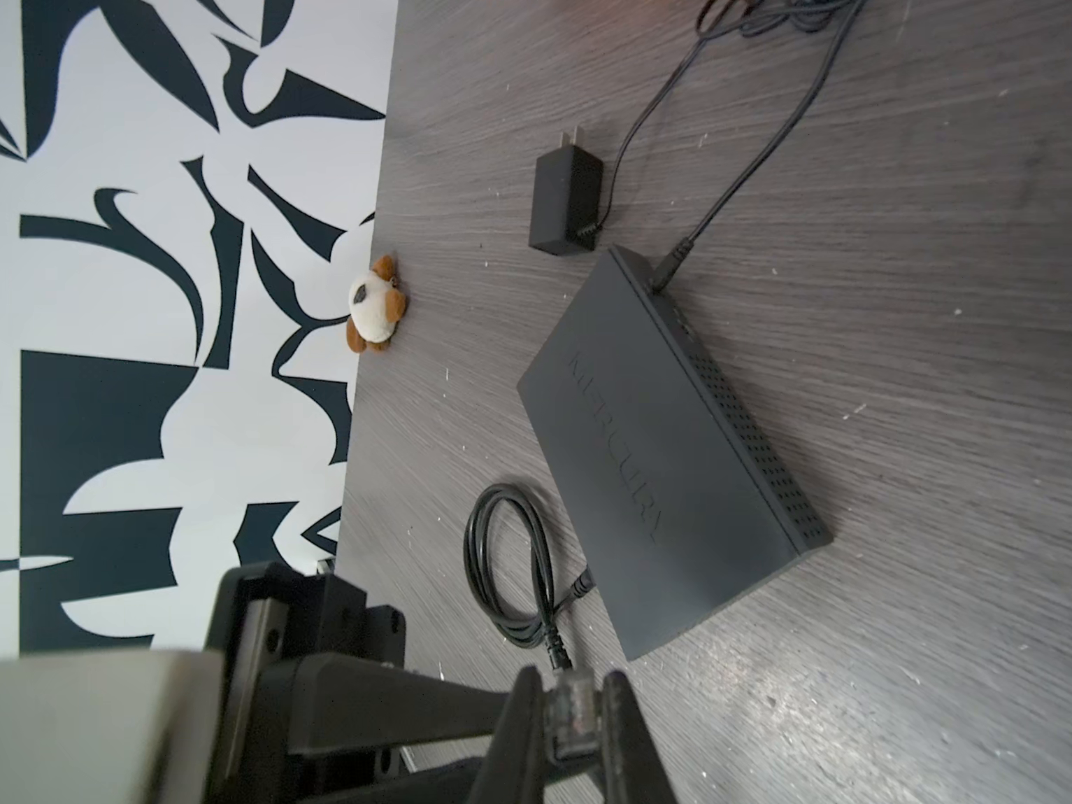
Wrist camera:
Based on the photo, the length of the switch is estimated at 15.8 centimeters.
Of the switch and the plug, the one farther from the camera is the switch.
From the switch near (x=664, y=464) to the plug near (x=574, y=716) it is 13.0 centimeters.
